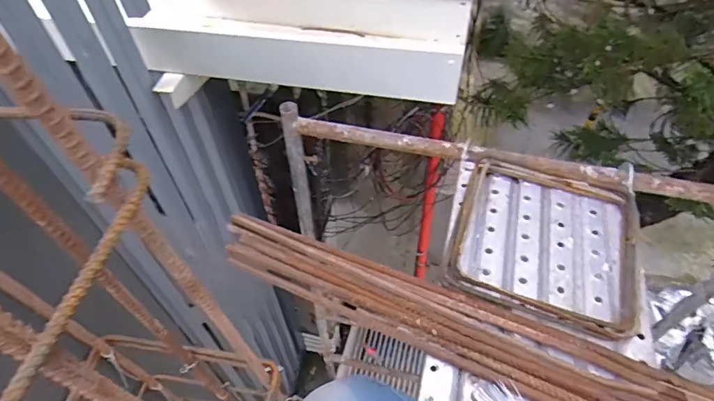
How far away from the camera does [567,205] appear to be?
992 mm

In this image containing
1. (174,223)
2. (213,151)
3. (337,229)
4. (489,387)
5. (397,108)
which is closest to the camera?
(489,387)

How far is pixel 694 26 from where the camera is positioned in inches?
84.52

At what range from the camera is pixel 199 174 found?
168.6cm

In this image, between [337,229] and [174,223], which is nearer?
[174,223]

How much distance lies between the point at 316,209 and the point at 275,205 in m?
0.417

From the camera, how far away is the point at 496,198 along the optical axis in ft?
3.301

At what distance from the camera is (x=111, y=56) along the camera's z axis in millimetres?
1145

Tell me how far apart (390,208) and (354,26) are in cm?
127.9

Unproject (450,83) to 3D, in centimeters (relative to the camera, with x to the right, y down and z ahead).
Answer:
(22.6, -28.4, 111.9)

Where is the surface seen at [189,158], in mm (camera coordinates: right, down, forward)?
(-582, -146, 1600)

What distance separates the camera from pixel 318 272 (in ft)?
2.856

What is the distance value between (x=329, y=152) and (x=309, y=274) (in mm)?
1657

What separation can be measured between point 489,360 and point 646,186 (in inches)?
24.37

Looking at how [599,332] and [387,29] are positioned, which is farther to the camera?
[387,29]

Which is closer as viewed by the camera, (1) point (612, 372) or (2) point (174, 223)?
(1) point (612, 372)

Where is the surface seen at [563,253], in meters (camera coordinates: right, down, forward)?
(0.410, 0.106, 0.913)

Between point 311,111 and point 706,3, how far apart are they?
70.98 inches

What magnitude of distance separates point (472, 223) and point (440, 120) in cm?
128.8

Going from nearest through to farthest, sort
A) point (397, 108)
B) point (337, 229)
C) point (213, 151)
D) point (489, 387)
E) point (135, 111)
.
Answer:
1. point (489, 387)
2. point (135, 111)
3. point (213, 151)
4. point (397, 108)
5. point (337, 229)

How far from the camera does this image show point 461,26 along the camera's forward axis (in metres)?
1.309

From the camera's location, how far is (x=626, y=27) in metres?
2.297
